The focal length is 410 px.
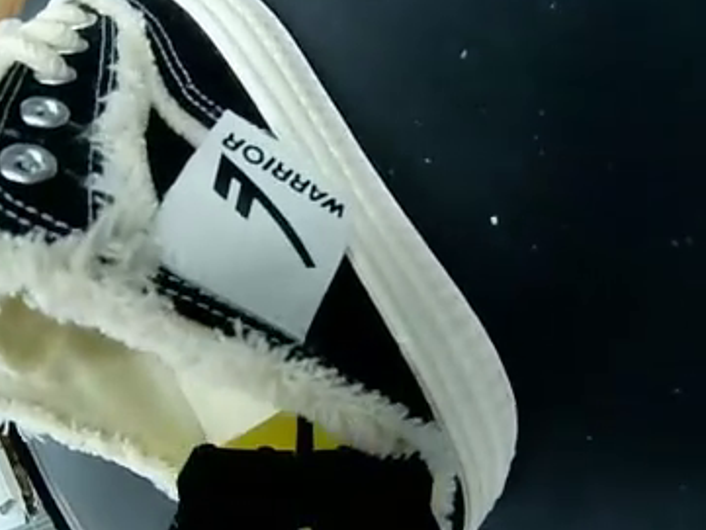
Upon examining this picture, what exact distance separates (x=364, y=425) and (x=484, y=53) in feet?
0.299

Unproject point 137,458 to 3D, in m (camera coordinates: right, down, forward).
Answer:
(-0.058, 0.055, 0.094)

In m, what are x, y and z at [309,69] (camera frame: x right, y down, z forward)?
(-0.012, -0.059, 0.113)

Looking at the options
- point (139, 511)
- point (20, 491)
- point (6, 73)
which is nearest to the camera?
point (6, 73)

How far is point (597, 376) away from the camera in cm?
8.9

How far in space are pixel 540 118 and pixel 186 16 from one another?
102mm

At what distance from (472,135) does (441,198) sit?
0.060 feet

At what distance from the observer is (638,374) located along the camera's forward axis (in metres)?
0.083

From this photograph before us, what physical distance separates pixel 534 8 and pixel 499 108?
1.16 inches

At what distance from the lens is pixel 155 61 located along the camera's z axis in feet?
0.288

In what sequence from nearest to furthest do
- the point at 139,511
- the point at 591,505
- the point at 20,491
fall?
the point at 591,505 → the point at 139,511 → the point at 20,491

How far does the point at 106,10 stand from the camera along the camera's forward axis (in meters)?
0.090

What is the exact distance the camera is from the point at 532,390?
0.098 metres

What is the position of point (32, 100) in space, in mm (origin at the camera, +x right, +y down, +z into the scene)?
(-66, -35, 61)

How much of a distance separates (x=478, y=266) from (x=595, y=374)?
0.140ft

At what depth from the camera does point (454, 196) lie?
103 millimetres

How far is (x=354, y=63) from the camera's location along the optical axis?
0.110 meters

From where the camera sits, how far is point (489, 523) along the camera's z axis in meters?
0.107

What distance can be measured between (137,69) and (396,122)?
7.0 centimetres

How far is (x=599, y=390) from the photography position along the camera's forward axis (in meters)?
0.089

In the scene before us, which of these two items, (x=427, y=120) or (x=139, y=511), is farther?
(x=139, y=511)

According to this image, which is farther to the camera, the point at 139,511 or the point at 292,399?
the point at 139,511

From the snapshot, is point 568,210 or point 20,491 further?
point 20,491
